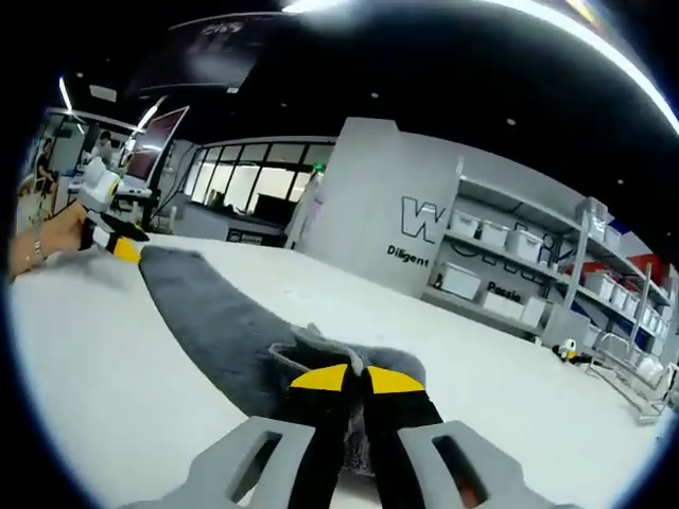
Question: How far into the scene is the strip at pixel (201,303), counting from the camera?
Answer: Its depth is about 27 cm.

Question: depth from camera for point (421,252)
Answer: About 256 cm from the camera.

Question: Is point (353,273) nearer the camera than point (328,374), or is it the reverse?
Answer: Closer: point (328,374)

